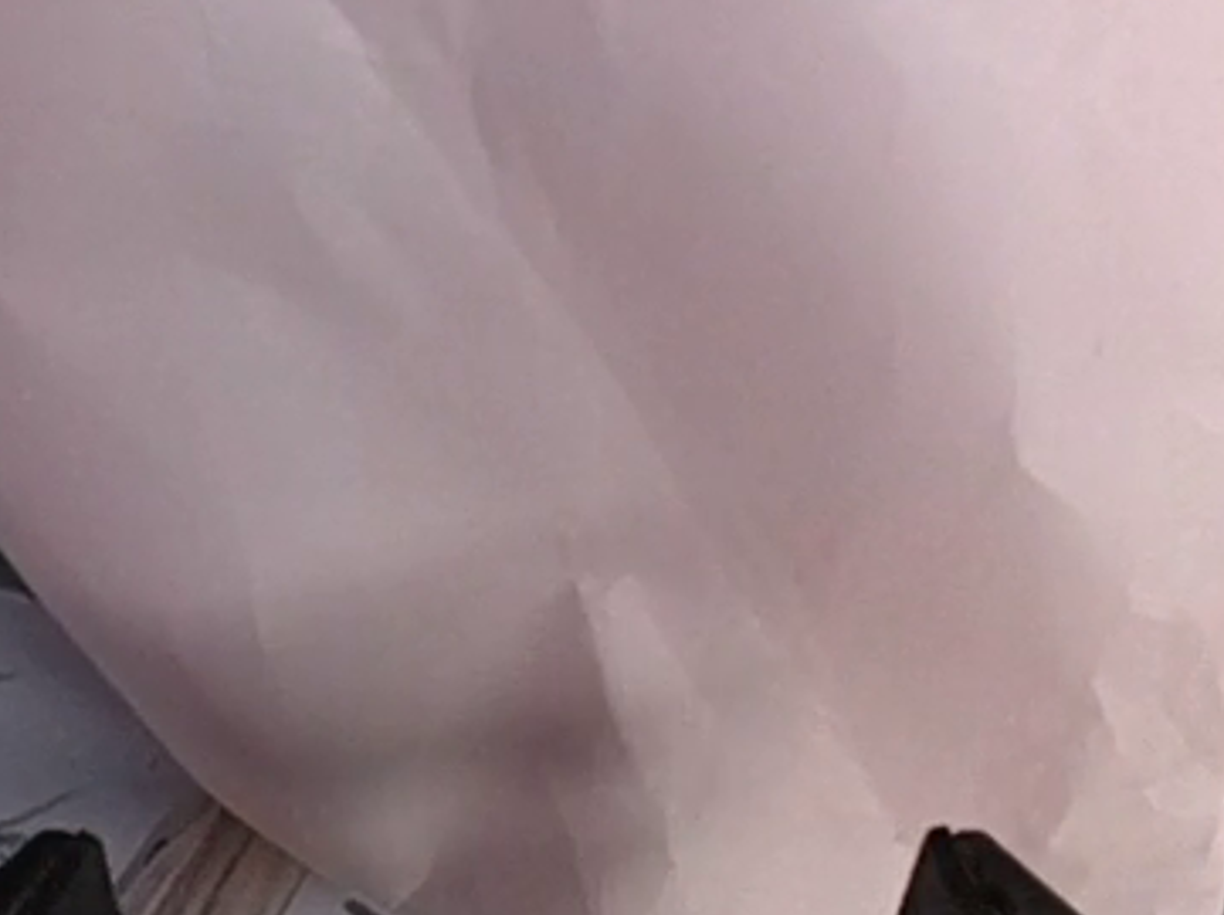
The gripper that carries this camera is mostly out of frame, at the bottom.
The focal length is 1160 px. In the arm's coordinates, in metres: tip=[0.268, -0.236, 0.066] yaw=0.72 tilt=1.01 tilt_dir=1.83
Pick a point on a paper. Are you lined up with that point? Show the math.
Paper: at (500, 96)
Spot straight below the gripper: (407, 887)
Error right in the image ~ -0.022 m (measured parallel to the ground, though from here the point appears right of the landing spot)
Error up in the image ~ 0.058 m
Image right, in the arm's axes = (cos(yaw), sin(yaw)) = (cos(0.72), sin(0.72)) = (0.752, 0.659)
Image up, in the arm's axes = (-sin(yaw), cos(yaw)) = (-0.659, 0.752)
Move = error right * image right + error up * image up = -0.022 * (0.752, 0.659) + 0.058 * (-0.659, 0.752) = (-0.055, 0.029) m
Target = tip + move = (0.268, -0.236) + (-0.055, 0.029) = (0.213, -0.207) m
Length of the move = sqrt((-0.055)**2 + 0.029**2) = 0.062 m
Lined up (within 0.02 m)? 0.062 >= 0.02, so no
